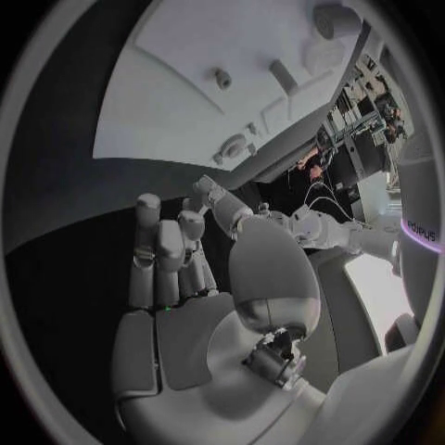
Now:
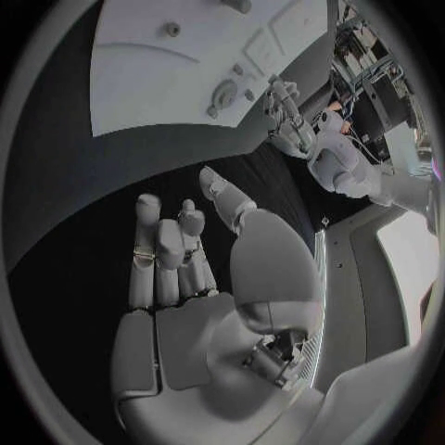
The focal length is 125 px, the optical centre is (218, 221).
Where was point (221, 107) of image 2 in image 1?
[227, 156]
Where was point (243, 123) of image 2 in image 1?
[237, 168]
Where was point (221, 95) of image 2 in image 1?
[230, 146]
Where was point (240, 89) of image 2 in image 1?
[247, 143]
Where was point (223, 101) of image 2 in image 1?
[231, 153]
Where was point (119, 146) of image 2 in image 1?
[122, 172]
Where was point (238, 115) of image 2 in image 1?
[237, 162]
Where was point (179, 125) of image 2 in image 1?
[185, 164]
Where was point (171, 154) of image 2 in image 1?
[169, 187]
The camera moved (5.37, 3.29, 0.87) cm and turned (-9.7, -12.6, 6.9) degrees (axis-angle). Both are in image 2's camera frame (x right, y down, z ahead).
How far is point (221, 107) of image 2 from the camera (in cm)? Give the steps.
In image 1: (227, 156)
Lens distortion: too large to triangulate
Estimated depth ≈ 22.2 cm
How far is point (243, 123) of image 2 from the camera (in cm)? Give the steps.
In image 1: (237, 168)
Lens distortion: too large to triangulate
Estimated depth ≈ 38.5 cm
